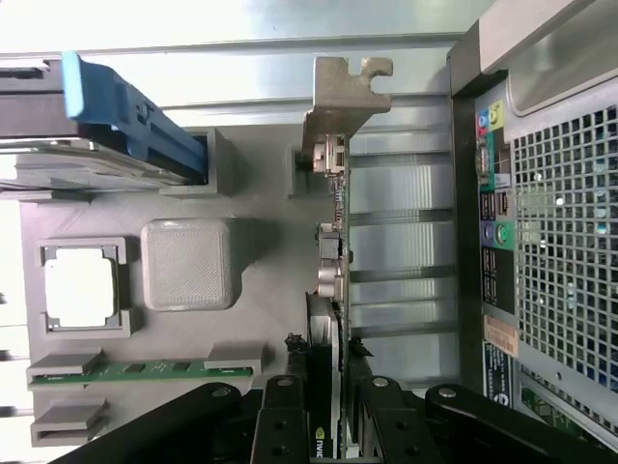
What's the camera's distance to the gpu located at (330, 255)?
15.1 cm
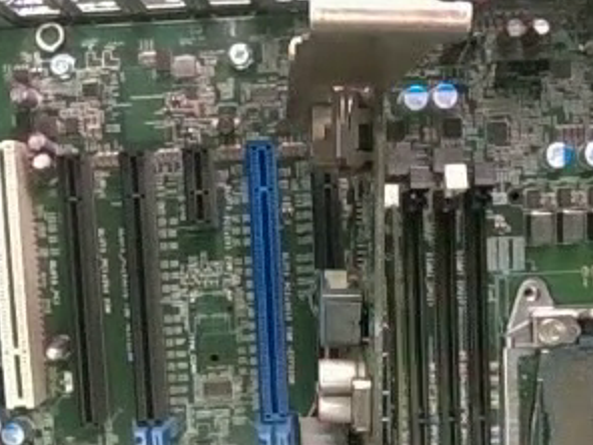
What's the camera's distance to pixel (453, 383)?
26.0 cm
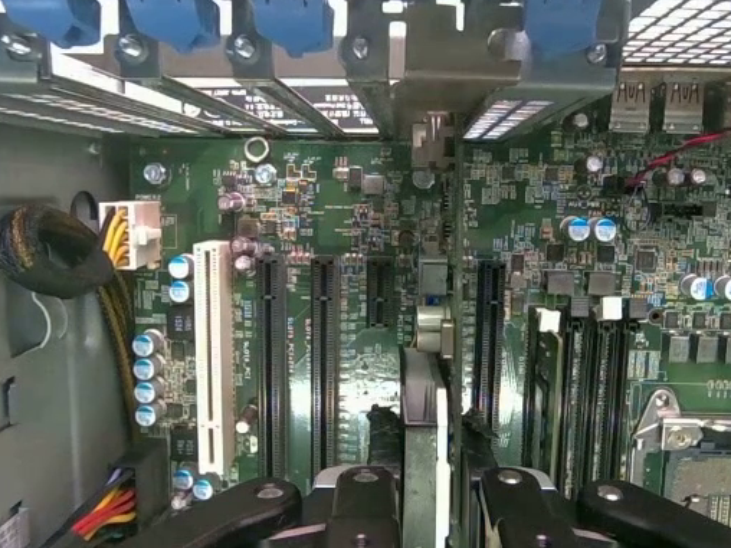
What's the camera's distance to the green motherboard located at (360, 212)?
21.0 cm
